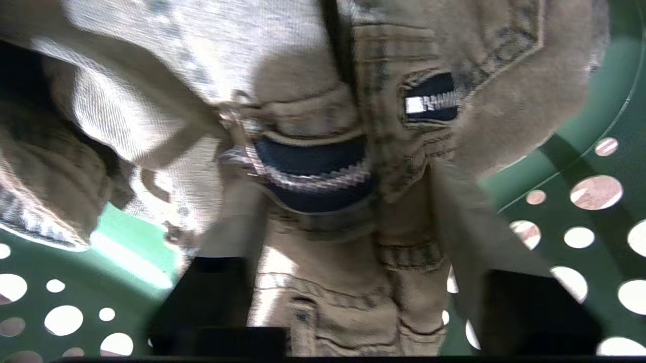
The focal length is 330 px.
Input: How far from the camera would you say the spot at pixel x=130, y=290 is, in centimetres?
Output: 22.8 cm
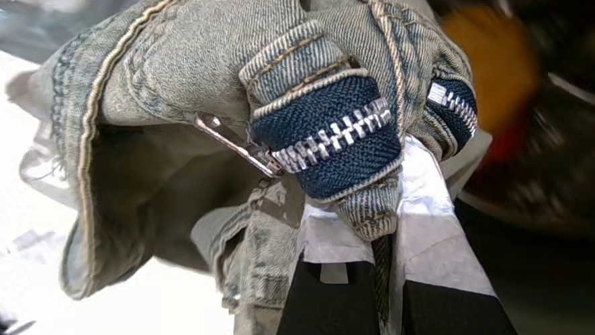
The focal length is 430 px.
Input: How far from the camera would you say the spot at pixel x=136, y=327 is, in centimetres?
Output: 73.2 cm
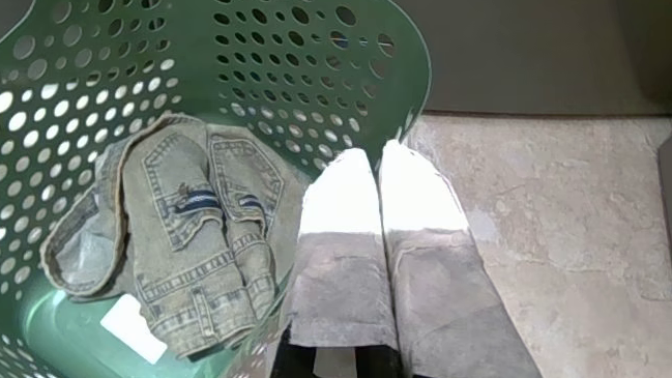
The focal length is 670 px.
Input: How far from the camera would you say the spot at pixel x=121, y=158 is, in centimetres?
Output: 63.4 cm
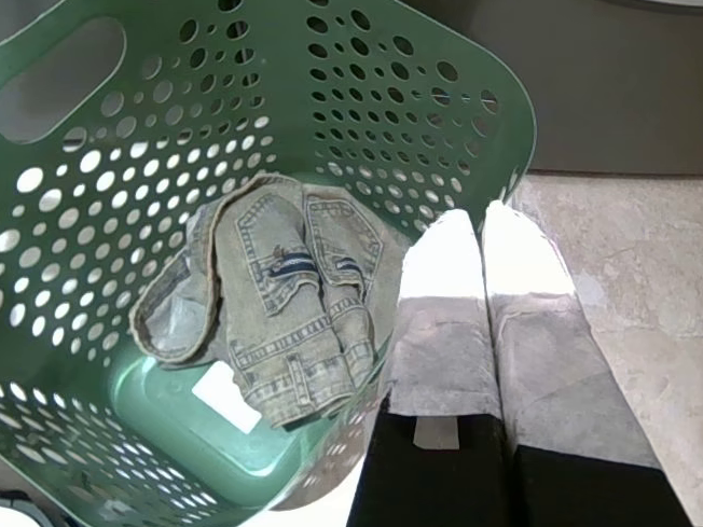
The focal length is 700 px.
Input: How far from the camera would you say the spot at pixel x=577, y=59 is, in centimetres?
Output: 57.7 cm
